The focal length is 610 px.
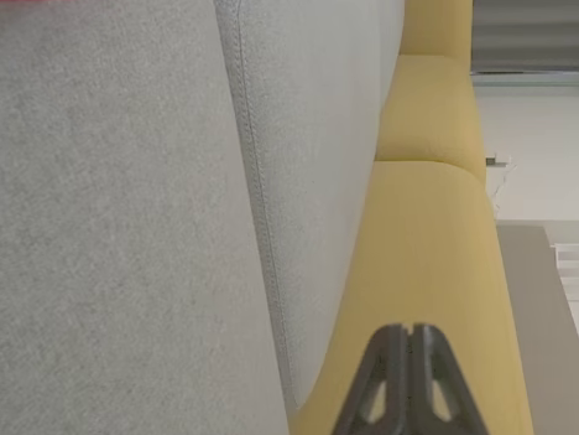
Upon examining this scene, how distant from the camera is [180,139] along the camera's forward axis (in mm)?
316

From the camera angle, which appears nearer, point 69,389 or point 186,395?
point 69,389

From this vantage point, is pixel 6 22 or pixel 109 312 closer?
pixel 6 22

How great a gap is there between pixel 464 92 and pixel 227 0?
1.911 metres

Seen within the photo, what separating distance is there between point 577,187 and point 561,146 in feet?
1.352

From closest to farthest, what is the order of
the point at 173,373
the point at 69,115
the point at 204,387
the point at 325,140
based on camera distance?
the point at 69,115
the point at 173,373
the point at 204,387
the point at 325,140

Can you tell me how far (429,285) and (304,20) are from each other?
0.599 m

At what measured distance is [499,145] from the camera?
2609 millimetres

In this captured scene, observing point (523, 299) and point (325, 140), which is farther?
point (523, 299)

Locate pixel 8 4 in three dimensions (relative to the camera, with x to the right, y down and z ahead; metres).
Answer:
(-0.081, -0.062, 0.201)

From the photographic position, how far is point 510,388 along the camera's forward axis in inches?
35.60

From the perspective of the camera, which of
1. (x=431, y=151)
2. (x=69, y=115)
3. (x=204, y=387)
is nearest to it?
(x=69, y=115)

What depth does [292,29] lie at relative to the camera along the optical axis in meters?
0.672

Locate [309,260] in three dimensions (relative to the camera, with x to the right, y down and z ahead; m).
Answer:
(0.025, 0.052, 0.735)

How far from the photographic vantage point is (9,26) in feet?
0.660

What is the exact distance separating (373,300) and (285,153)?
526 millimetres

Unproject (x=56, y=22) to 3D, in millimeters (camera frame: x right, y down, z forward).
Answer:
(-75, -63, 223)

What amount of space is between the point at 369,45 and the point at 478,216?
47.5cm

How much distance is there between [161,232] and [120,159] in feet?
0.141

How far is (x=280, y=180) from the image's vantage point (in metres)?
0.649

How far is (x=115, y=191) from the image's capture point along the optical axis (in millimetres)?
253

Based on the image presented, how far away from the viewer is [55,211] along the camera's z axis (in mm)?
217

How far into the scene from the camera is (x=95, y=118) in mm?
243
